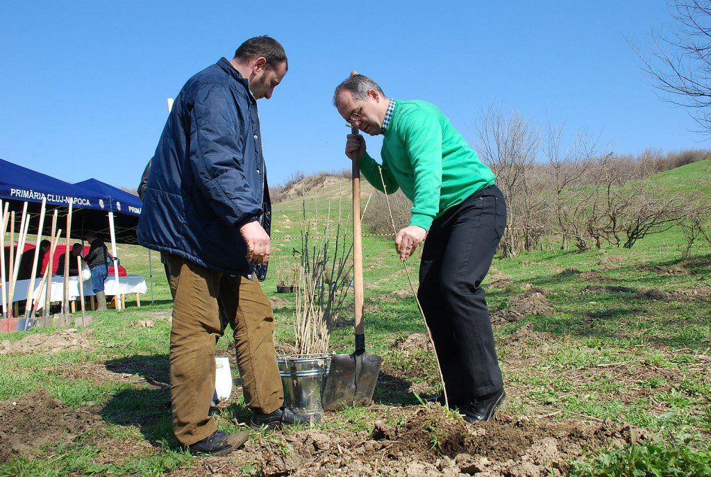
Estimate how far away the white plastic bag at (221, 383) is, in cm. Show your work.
Opposite edges: (223, 356), (221, 402)
True size ≈ 29.2 cm
Apparent size = √((223 - 221)² + (402 - 356)²) = 46 px
Focal length ≈ 540 px
Depth = focal length × true size / apparent size = 540 × 29.2 / 46 = 342.8 cm
